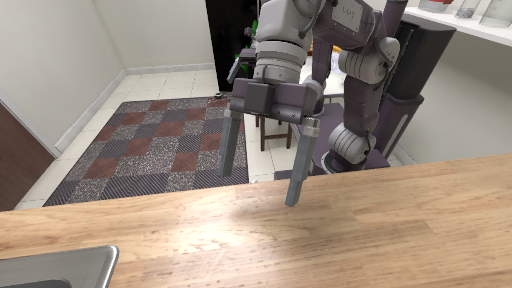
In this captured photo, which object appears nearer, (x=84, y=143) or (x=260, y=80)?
(x=260, y=80)

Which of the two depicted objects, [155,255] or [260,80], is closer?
[260,80]

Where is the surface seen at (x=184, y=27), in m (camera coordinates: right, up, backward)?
(-0.964, 1.570, -2.738)

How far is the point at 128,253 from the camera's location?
12.50 inches

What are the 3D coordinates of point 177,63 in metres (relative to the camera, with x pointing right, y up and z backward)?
(-1.173, 1.203, -3.035)

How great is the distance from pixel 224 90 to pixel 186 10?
1.189 metres

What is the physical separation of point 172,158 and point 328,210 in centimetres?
160.6

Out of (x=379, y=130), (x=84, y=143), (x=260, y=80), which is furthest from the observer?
(x=84, y=143)

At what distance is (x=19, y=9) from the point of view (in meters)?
1.570

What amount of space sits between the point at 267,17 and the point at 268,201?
295 mm

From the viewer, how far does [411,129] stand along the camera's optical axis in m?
1.530

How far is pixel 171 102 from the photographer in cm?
242.2

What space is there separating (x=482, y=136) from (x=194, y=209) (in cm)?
151.6

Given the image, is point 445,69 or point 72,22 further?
point 72,22

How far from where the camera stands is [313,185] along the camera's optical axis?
1.331 ft

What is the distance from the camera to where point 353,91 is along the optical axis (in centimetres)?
48.0

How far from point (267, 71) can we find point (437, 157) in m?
1.628

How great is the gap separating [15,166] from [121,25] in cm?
207.8

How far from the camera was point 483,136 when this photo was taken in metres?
1.084

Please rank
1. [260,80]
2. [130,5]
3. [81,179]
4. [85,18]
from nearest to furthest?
[260,80]
[81,179]
[85,18]
[130,5]

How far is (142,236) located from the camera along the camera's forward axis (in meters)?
0.337

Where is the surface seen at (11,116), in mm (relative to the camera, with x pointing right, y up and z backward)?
(-1736, 195, -1442)

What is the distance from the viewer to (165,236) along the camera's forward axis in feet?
1.103
